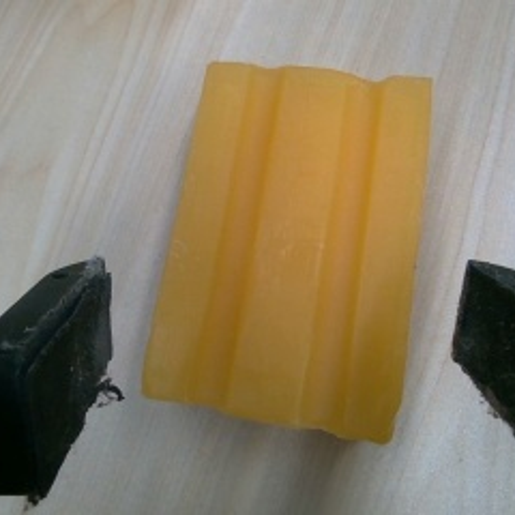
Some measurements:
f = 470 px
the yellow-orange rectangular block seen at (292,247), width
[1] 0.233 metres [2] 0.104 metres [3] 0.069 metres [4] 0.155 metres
[3]

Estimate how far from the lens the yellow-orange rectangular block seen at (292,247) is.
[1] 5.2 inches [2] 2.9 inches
[1]

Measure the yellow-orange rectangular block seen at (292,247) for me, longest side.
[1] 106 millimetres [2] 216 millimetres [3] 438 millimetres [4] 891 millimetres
[1]

